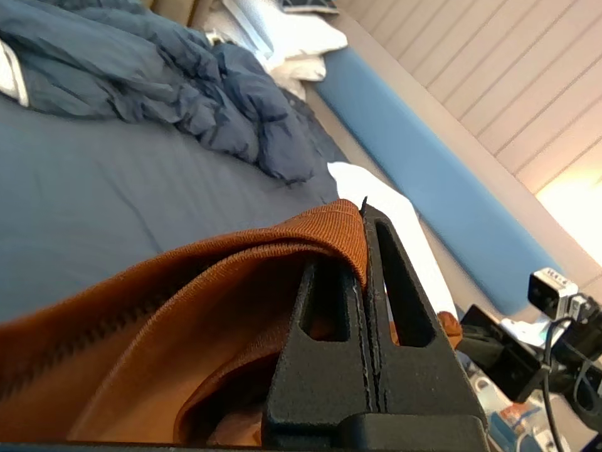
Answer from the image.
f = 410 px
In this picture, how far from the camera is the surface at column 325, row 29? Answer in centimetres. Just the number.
206

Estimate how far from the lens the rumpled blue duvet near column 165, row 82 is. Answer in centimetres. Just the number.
114

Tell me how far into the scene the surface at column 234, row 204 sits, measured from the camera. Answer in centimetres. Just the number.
112

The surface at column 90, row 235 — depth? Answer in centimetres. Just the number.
77

